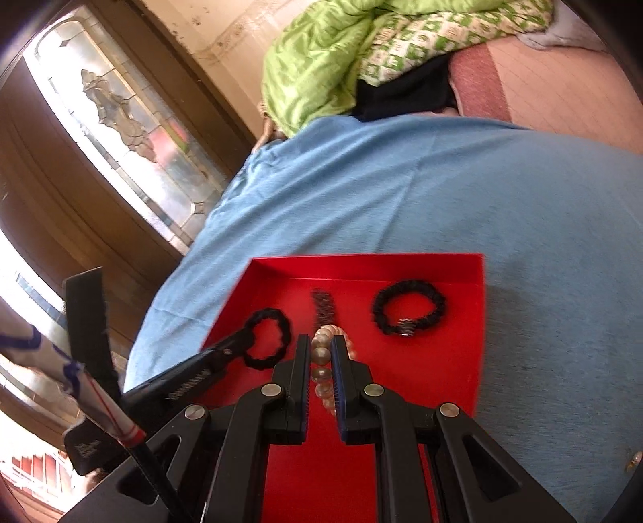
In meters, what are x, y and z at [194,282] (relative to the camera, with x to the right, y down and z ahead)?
(-0.202, 0.008, 0.370)

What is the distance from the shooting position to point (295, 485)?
0.433 ft

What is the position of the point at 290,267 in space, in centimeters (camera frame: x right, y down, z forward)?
(-2.8, -1.0, 25.5)

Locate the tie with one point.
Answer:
(263,339)

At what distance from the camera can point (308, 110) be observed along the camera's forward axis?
465 millimetres

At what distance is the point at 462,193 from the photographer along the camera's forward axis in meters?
0.235

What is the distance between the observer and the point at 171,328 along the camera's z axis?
326mm

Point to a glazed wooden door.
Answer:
[121, 121]

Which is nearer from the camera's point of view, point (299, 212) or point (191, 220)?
point (299, 212)

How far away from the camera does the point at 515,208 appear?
0.188m

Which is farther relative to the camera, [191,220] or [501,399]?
[191,220]

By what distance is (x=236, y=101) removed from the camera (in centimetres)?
84.4

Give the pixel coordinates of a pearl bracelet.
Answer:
(320, 354)

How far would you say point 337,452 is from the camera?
0.455 feet

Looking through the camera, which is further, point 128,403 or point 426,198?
point 426,198

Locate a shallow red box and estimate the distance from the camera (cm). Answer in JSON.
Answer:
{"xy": [362, 266], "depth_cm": 21.0}

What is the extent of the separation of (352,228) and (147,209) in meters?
0.798

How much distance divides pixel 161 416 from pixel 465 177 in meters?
0.363

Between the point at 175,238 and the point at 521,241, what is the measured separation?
97.0 centimetres

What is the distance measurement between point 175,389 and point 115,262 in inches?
32.29

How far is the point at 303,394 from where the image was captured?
82 millimetres

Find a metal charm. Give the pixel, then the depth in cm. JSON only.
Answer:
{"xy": [406, 327], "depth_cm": 16.8}

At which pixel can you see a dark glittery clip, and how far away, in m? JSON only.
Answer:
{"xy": [324, 308], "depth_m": 0.220}
